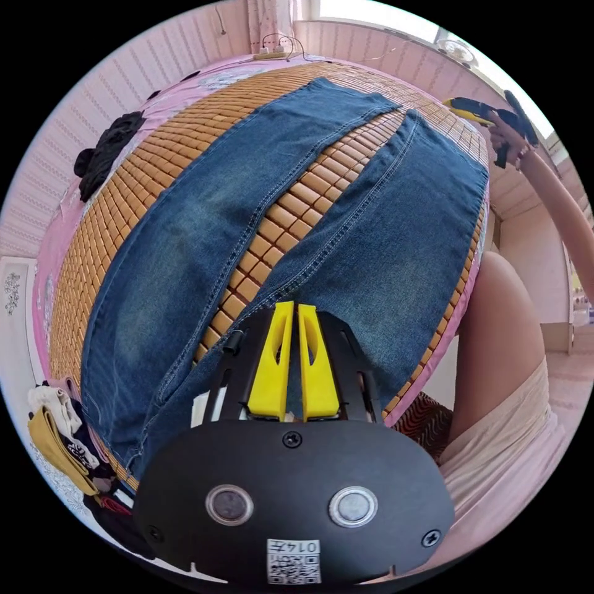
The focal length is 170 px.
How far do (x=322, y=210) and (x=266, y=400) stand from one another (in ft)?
0.738

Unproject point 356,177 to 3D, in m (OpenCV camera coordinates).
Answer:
(0.088, -0.192, 0.216)

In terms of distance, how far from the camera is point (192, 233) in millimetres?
206

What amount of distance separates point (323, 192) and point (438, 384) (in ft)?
3.627

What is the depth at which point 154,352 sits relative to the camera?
0.613 ft

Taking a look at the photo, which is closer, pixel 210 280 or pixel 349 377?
pixel 349 377

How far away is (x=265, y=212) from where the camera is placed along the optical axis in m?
0.208

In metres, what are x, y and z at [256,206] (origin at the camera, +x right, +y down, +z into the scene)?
(-0.057, -0.129, 0.207)

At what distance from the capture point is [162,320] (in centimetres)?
19.4

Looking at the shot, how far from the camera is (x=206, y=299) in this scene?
195mm

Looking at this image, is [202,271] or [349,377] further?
[202,271]

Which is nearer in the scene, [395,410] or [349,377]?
[349,377]

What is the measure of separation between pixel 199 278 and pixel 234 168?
7.43 inches

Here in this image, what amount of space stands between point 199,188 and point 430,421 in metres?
0.664

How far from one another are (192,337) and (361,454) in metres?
0.212

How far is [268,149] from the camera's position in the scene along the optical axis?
0.223 m

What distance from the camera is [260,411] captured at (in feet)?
0.197

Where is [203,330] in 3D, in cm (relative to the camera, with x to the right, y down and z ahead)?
(-11.6, 3.3, 19.2)

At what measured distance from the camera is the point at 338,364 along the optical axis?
3.09 inches

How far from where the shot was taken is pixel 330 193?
215 millimetres

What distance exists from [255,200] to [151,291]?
199mm
